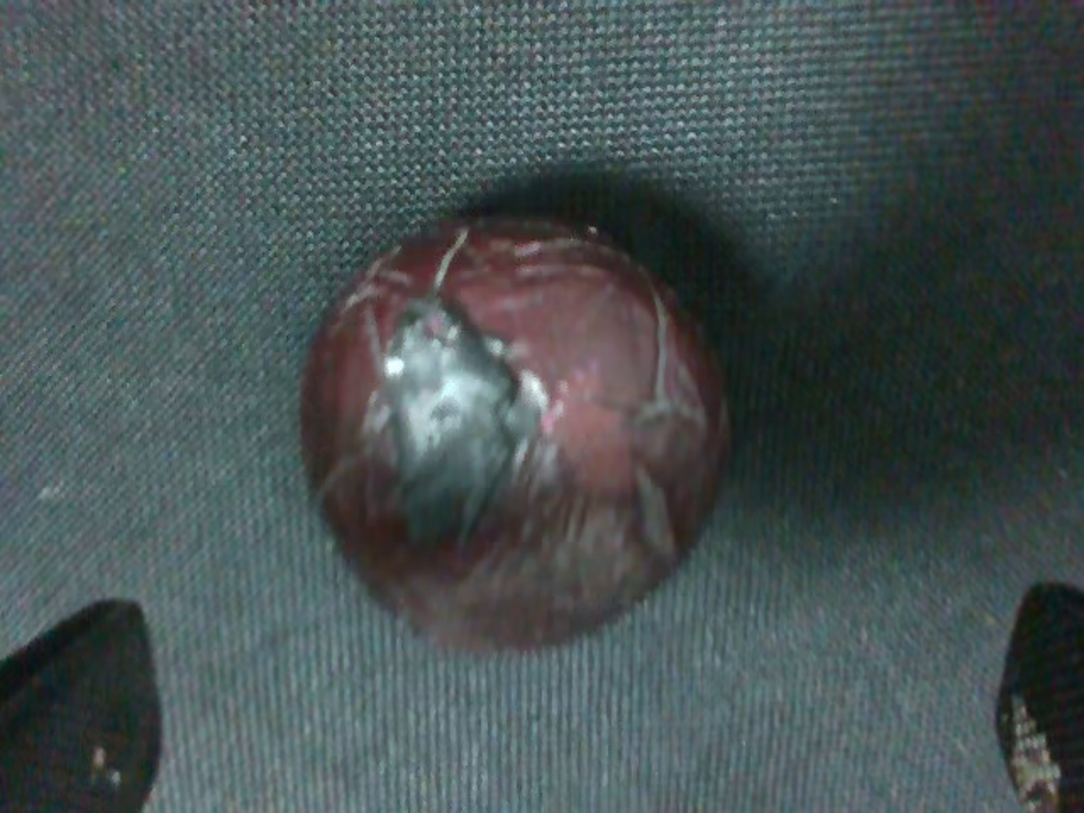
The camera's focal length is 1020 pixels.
To pick up the maroon ball, how wide is it across?
Answer: Approximately 53 mm
Please tell me the depth of the maroon ball as seen from the camera.
Answer: Approximately 119 mm
